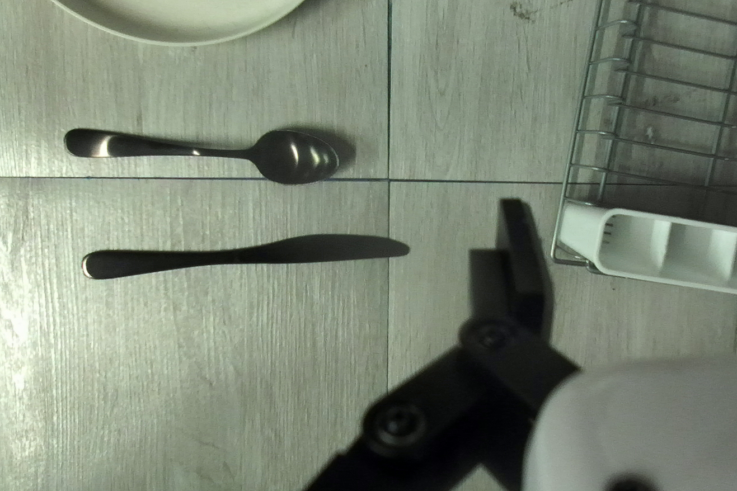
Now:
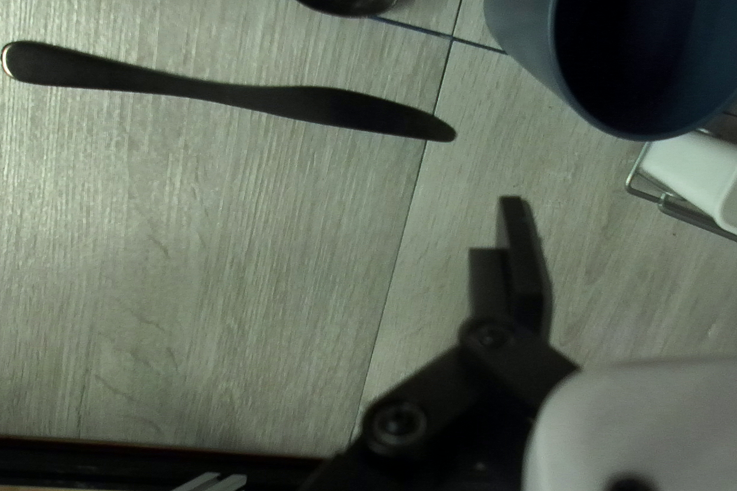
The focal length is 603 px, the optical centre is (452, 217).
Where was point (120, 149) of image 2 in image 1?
[168, 312]
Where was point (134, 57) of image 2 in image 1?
[168, 245]
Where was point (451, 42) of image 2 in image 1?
[389, 183]
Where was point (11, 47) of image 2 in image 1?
[88, 257]
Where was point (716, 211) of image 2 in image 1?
[596, 261]
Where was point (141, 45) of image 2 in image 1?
[172, 236]
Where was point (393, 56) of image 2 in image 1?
[349, 203]
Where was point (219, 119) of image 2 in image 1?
[233, 276]
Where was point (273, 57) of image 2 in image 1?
[264, 223]
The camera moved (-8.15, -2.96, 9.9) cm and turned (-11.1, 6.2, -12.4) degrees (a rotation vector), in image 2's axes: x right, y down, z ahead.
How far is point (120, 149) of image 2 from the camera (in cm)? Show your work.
Same point in image 1: (168, 312)
Lens distortion: small
With the camera's turn undone = (168, 312) rotated by (11.1, -6.2, 12.4) degrees = (83, 123)
Disparity in x = 83 − 120 = -37 px
Pixels from centre = 83 − 452 = -369 px
Depth = (focal length × move right − pixels from centre × move ahead) ÷ disparity = (603 × (-8.15) − (-369) × 9.9) ÷ (-37) = (-4914.45 − (-3653.1)) ÷ (-37) = -1261.35 ÷ (-37) = 34.1 cm
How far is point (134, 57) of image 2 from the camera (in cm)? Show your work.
Same point in image 1: (168, 245)
Lens distortion: small
With the camera's turn undone = (168, 245) rotated by (11.1, -6.2, 12.4) degrees = (91, 52)
Disparity in x = 91 − 134 = -43 px
Pixels from centre = 91 − 452 = -361 px
Depth = (focal length × move right − pixels from centre × move ahead) ÷ disparity = (603 × (-8.15) − (-361) × 9.9) ÷ (-43) = (-4914.45 − (-3573.9)) ÷ (-43) = -1340.55 ÷ (-43) = 31.2 cm
